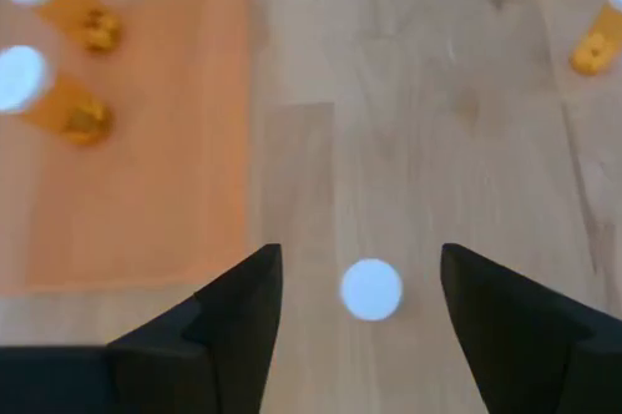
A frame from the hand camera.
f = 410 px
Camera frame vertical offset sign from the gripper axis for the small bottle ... down
